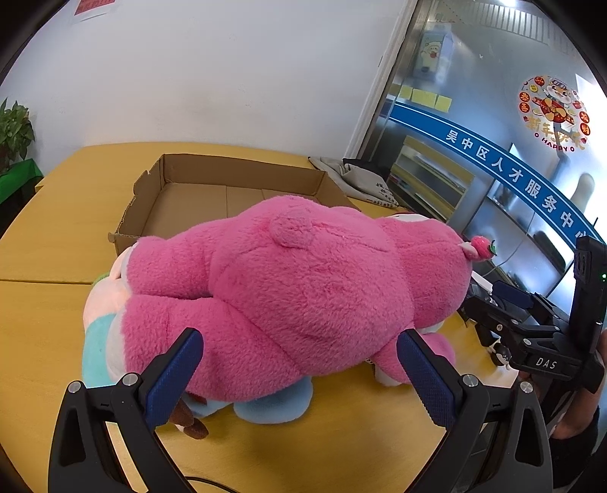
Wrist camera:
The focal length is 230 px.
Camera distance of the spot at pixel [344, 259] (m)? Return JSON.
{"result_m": 0.147}
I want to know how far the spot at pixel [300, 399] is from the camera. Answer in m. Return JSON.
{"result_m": 0.207}
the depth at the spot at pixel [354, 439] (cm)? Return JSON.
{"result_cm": 22.2}
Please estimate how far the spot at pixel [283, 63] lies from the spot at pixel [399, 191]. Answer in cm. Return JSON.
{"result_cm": 80.1}
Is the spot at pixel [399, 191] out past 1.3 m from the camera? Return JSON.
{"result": false}
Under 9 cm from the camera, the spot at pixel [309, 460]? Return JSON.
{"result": false}
